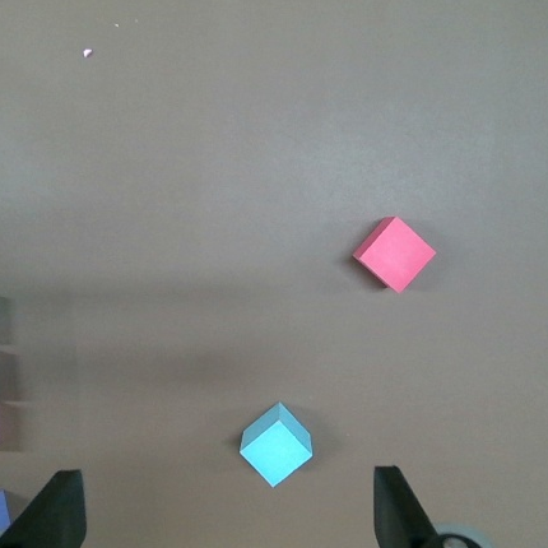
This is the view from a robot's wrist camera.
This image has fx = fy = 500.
> Check the distance from my fingertips to the loose light blue block near (275, 445).
A. 88.2 cm
B. 19.6 cm
C. 41.6 cm
C
